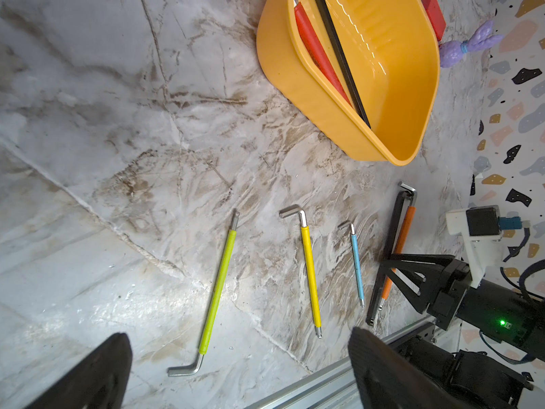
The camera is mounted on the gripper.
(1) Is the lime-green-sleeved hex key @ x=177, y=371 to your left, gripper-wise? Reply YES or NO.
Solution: YES
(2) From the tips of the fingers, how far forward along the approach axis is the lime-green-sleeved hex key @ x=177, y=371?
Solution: Around 0.074m forward.
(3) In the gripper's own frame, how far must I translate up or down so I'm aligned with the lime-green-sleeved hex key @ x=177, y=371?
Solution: Shift 0.144m down.
